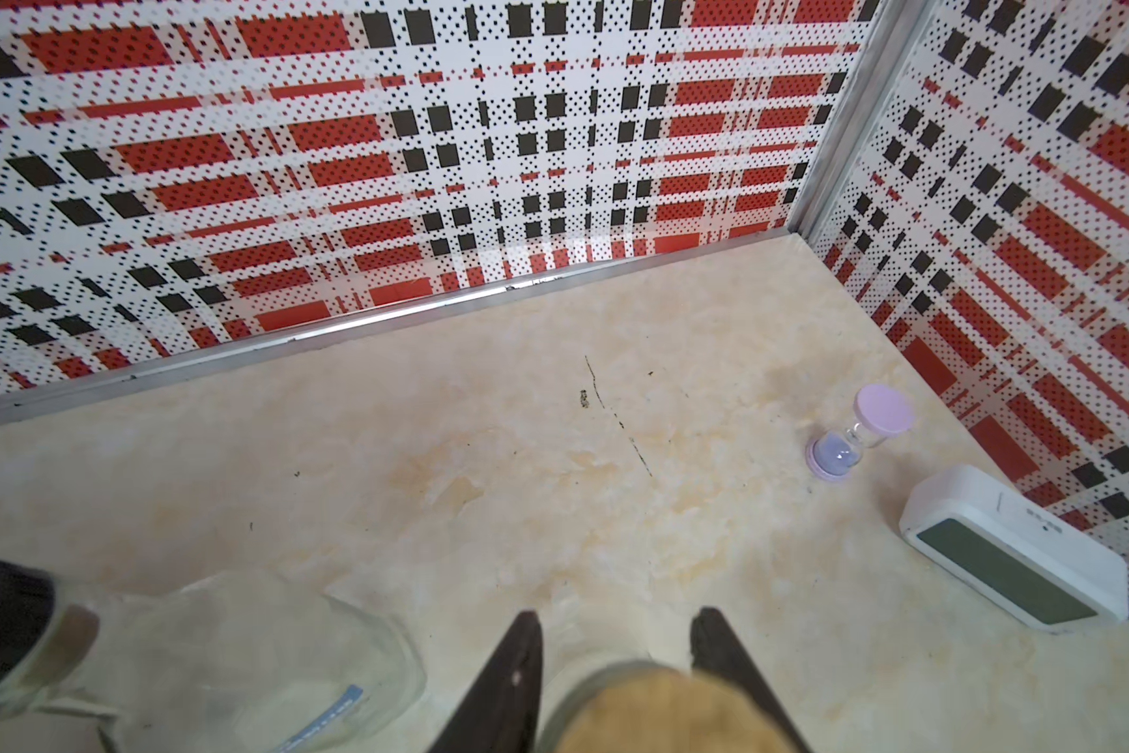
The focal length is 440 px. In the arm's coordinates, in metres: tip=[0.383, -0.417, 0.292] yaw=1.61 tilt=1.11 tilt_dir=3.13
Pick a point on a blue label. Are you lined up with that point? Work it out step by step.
Blue label: at (352, 693)
Spot straight below the gripper: (576, 706)
Gap right in the image ≈ -0.111 m
Gap up in the image ≈ -0.001 m
Image right, in the arm's axes = (cos(yaw), sin(yaw)) = (cos(1.61), sin(1.61)) = (-0.039, 0.999)
Image up, in the arm's axes = (-sin(yaw), cos(yaw)) = (-0.999, -0.039)
Move = gap right × image right + gap up × image up = -0.111 × (-0.039, 0.999) + (-0.001) × (-0.999, -0.039) = (0.005, -0.111) m
New position = tip + move = (0.383, -0.417) + (0.005, -0.111) = (0.388, -0.528) m
Length of the move = √(0.005² + (-0.111)²) = 0.111 m
Lined up (within 0.02 m)? 0.111 ≥ 0.02, so no
